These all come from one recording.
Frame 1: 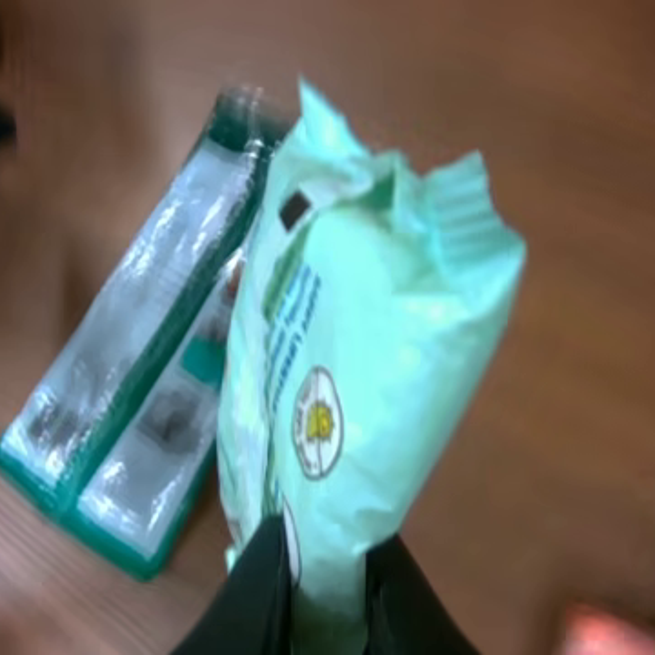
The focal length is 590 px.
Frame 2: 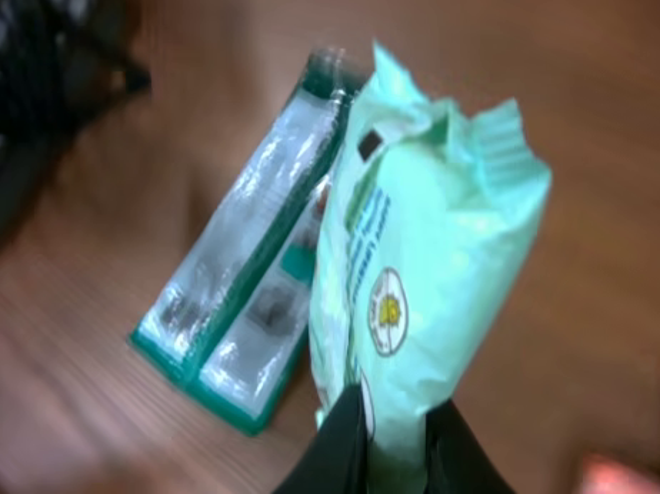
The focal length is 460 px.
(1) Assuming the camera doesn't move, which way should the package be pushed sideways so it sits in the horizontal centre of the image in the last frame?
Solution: right
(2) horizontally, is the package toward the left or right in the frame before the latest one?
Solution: left
